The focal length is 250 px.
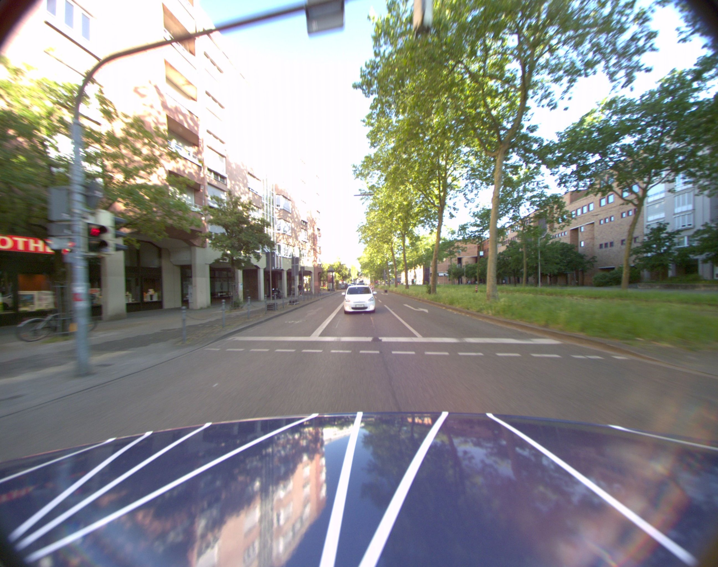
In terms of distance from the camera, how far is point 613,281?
3813cm

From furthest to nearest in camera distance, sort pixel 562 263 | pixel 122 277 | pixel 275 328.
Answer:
1. pixel 562 263
2. pixel 122 277
3. pixel 275 328

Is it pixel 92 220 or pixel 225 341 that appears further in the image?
pixel 225 341

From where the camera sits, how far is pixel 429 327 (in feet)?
29.2

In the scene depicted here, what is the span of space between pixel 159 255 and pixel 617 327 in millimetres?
22687

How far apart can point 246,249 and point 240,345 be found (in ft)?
30.1

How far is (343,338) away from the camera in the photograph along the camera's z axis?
7.73 m

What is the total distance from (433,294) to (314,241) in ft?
68.7

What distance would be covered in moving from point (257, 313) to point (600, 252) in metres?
59.6

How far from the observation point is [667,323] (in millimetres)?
5865

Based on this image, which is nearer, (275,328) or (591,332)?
(591,332)

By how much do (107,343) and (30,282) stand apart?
8.67m

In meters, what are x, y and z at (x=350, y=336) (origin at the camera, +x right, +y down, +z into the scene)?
(-0.31, 1.60, 8.03)

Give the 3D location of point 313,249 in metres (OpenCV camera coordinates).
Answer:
(-6.80, -5.33, 36.31)

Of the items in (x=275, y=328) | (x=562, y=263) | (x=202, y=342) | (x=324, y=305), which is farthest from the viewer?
(x=562, y=263)

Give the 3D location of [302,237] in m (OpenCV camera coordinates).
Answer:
(-7.61, -6.51, 33.40)

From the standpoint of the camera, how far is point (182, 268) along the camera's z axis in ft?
60.5

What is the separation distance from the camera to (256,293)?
27.0m

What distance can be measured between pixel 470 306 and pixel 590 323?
19.8 ft

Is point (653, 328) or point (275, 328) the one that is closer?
point (653, 328)

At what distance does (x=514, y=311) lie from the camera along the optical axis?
8.93m

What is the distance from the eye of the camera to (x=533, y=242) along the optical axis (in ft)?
147

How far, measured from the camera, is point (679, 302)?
12.3 m
